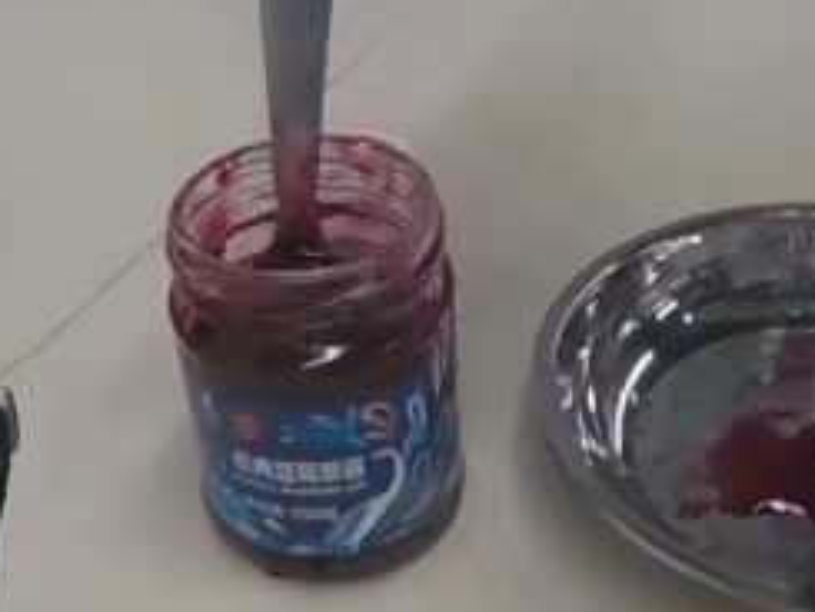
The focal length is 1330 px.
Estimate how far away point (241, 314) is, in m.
0.24
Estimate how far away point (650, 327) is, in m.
0.32
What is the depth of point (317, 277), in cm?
23.6
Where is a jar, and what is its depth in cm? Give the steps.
Pixel: (317, 347)
Opposite edges: (183, 365), (452, 351)
Span in pixels = sqrt((452 - 183)^2 + (365 - 351)^2) = 269 px
Real span ≈ 5.3 cm
Depth = focal length * real span / span in pixels = 1330 * 5.3 / 269 = 26.2 cm
